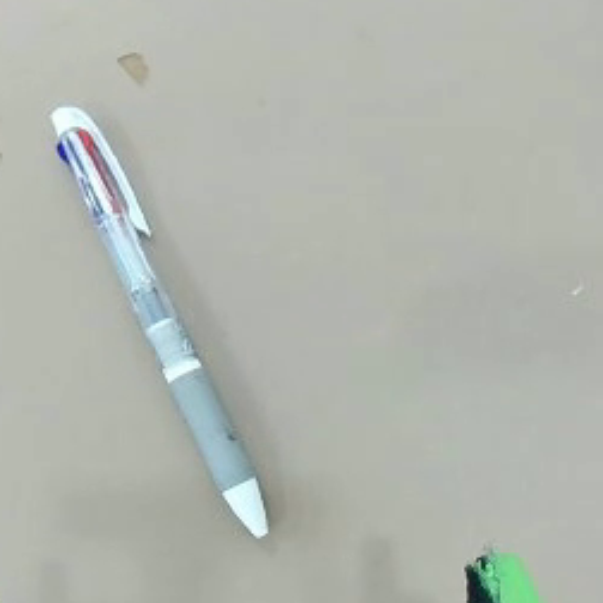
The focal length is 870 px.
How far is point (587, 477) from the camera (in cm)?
23.0
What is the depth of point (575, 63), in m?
0.242
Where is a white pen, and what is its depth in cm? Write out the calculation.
Position in the image: (159, 319)
Edges: (66, 109), (264, 534)
Apparent span = √((264 − 66)² + (534 − 109)²) = 469 px
Physical span ≈ 14.2 cm
Distance from the camera = focal length × physical span ÷ apparent span = 870 × 14.2 ÷ 469 = 26.3 cm
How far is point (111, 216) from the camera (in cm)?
25.4
